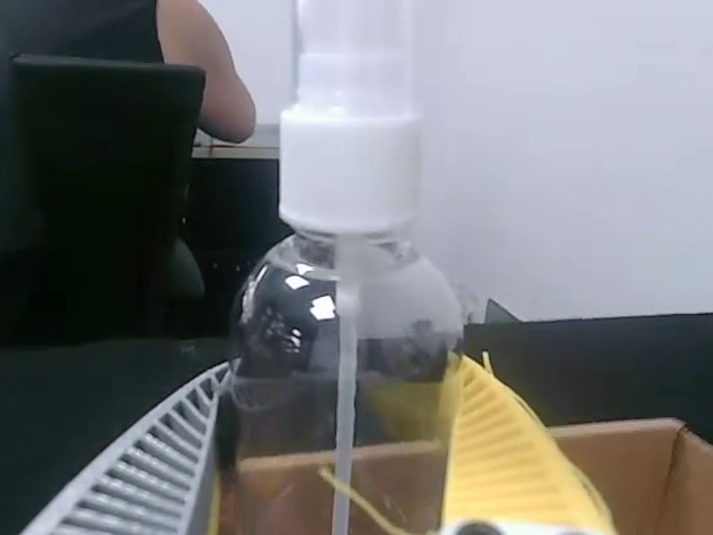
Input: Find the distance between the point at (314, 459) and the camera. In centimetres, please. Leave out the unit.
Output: 9.7
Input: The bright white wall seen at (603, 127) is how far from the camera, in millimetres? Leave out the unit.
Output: 1017
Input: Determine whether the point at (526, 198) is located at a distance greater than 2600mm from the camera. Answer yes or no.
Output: No.
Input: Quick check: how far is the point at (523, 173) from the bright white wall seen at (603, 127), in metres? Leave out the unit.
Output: 0.250
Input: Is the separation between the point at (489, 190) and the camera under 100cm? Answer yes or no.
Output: No.
